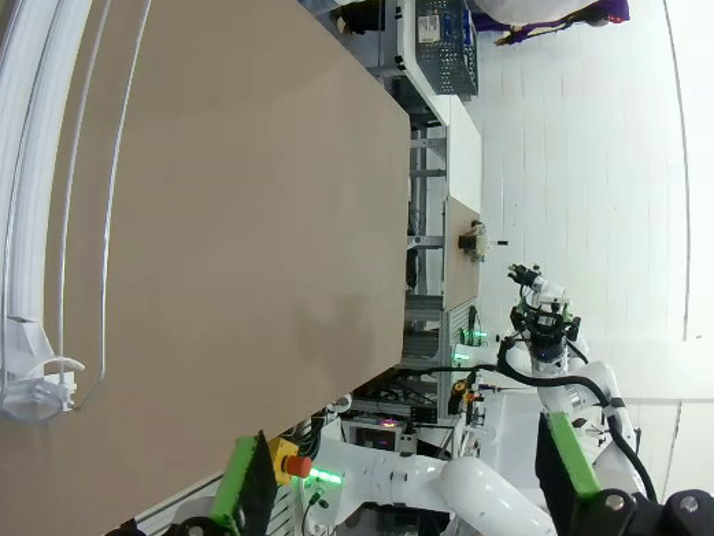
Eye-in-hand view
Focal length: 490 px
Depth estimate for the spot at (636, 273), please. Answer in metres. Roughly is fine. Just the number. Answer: 3.9
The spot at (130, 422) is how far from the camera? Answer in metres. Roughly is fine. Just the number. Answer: 0.4
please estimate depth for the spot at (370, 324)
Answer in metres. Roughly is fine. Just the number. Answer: 1.0
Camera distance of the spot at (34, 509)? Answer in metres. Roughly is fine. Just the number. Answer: 0.3
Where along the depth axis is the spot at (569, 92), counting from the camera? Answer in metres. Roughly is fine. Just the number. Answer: 4.3
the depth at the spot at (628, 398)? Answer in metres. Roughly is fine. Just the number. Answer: 3.8
